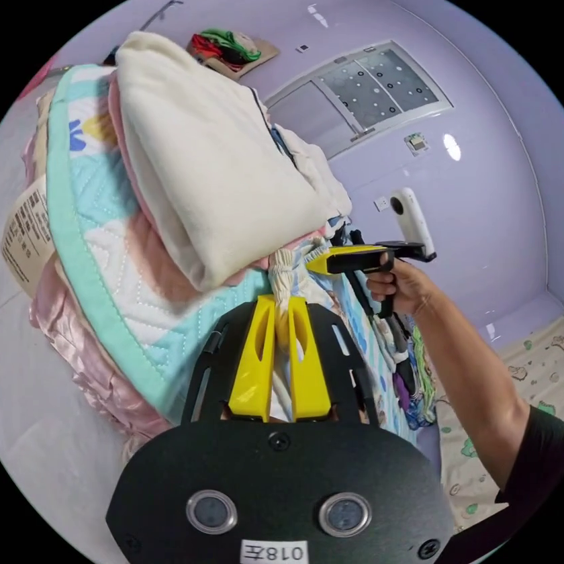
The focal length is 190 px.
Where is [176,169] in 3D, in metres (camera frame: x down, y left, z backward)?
(-0.057, 0.053, -0.077)

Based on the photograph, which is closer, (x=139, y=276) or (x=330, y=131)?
(x=139, y=276)

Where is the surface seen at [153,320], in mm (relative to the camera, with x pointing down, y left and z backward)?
(24, 84, -105)

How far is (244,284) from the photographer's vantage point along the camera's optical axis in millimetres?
180

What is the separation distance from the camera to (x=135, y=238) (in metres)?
0.105

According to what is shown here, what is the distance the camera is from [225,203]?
3.58 inches

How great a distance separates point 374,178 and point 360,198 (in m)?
0.240

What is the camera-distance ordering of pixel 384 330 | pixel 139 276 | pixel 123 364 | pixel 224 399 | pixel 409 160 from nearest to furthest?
pixel 224 399 → pixel 123 364 → pixel 139 276 → pixel 384 330 → pixel 409 160

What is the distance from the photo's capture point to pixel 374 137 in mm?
1312

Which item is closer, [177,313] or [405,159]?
[177,313]

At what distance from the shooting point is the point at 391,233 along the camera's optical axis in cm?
160.6

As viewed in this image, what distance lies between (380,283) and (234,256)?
227 millimetres

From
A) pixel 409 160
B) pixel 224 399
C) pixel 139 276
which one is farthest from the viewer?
pixel 409 160

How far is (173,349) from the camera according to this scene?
0.362 ft

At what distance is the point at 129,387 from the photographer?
0.084 meters

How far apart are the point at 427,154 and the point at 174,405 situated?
7.110 feet

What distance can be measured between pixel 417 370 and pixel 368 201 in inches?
60.55

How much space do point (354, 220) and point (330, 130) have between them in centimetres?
92.0

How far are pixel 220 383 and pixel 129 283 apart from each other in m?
0.089

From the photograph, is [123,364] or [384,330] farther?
[384,330]

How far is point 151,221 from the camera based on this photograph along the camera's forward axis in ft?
0.342

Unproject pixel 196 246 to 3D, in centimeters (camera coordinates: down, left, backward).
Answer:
(-1.8, 4.1, -8.4)

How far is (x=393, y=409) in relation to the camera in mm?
734
